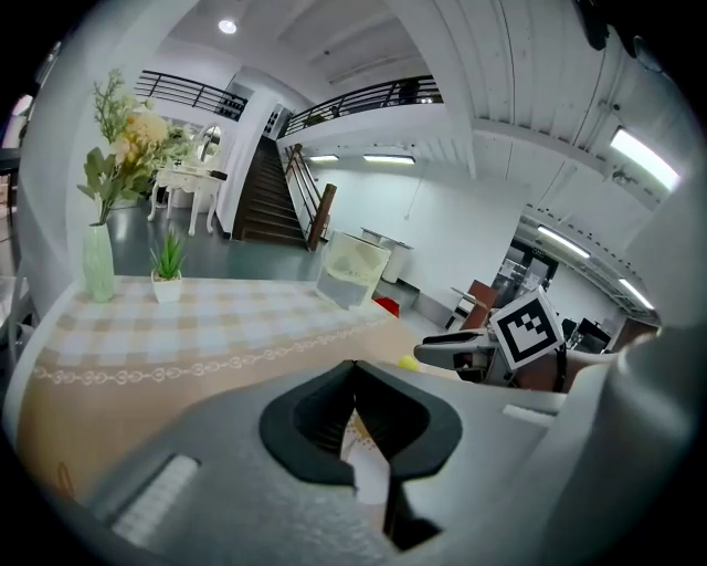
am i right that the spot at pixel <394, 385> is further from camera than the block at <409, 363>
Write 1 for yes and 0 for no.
0

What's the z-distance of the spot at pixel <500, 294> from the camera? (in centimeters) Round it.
About 375 cm

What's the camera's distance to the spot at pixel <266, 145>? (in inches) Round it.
About 150 in

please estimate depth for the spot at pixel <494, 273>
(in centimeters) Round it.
About 225 cm

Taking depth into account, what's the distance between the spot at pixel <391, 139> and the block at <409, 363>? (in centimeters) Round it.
About 357 cm

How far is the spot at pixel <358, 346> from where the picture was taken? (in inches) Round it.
About 13 in

